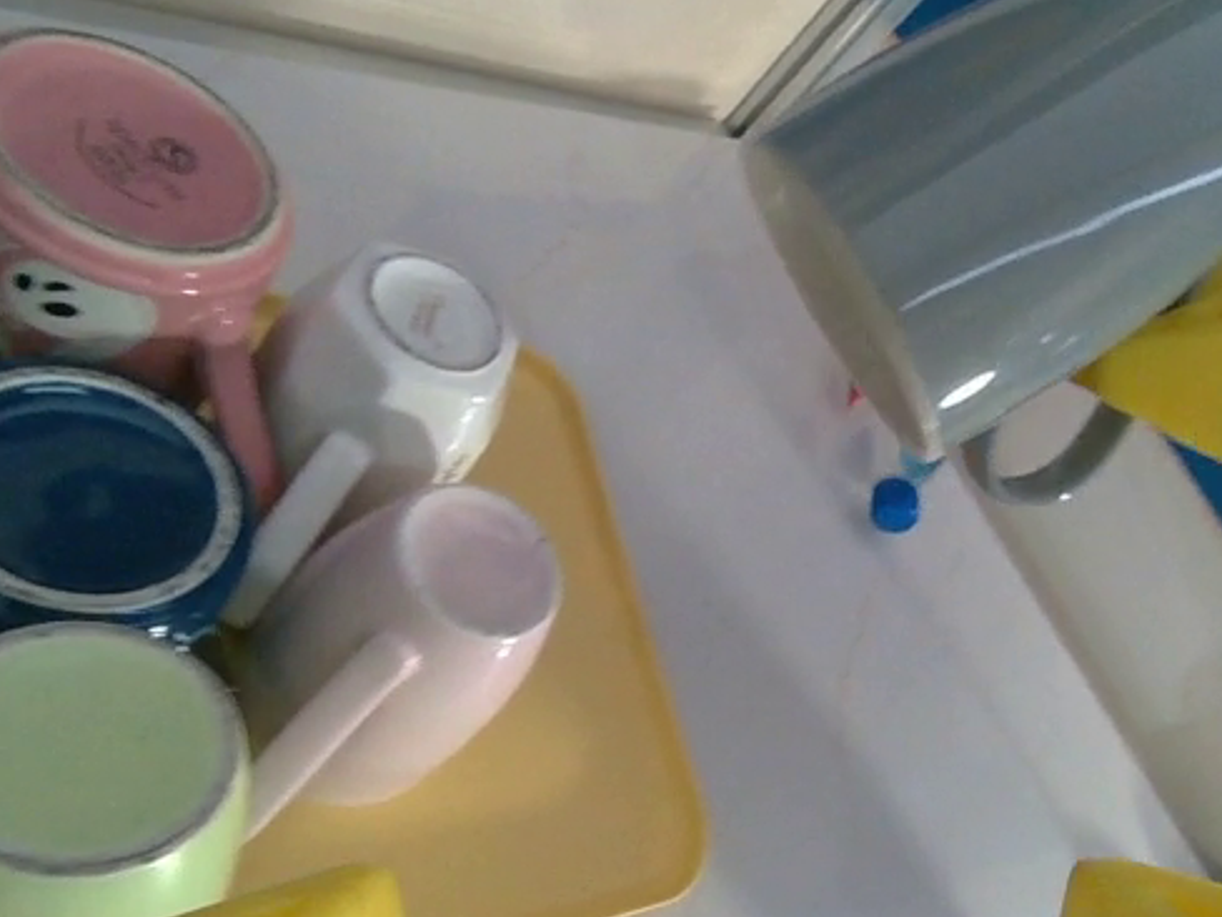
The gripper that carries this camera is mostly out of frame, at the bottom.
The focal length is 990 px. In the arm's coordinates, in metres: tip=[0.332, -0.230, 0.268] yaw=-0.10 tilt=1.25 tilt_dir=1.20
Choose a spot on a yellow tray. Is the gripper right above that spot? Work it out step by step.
Yellow tray: pixel (562, 823)
Spot straight below the gripper: below the image
Gap right in the image ≈ 0.115 m
Gap up in the image ≈ 0.129 m
Image right, in the arm's axes = (cos(yaw), sin(yaw)) = (cos(-0.10), sin(-0.10)) = (0.995, -0.100)
Image up, in the arm's axes = (-sin(yaw), cos(yaw)) = (0.100, 0.995)
Move = gap right × image right + gap up × image up = 0.115 × (0.995, -0.100) + 0.129 × (0.100, 0.995) = (0.127, 0.117) m
Target = tip + move = (0.332, -0.230) + (0.127, 0.117) = (0.459, -0.113) m
Length of the move = √(0.127² + 0.117²) = 0.173 m
Lined up (within 0.02 m)? 0.173 ≥ 0.02, so no
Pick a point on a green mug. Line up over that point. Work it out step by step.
Green mug: pixel (78, 747)
Spot straight below the gripper: below the image
Gap right in the image ≈ -0.051 m
Gap up in the image ≈ 0.060 m
Image right, in the arm's axes = (cos(yaw), sin(yaw)) = (cos(-0.10), sin(-0.10)) = (0.995, -0.100)
Image up, in the arm's axes = (-sin(yaw), cos(yaw)) = (0.100, 0.995)
Move = gap right × image right + gap up × image up = -0.051 × (0.995, -0.100) + 0.060 × (0.100, 0.995) = (-0.045, 0.065) m
Target = tip + move = (0.332, -0.230) + (-0.045, 0.065) = (0.287, -0.165) m
Length of the move = √((-0.045)² + 0.065²) = 0.079 m
Lined up before moving (within 0.02 m)? 0.079 ≥ 0.02, so no
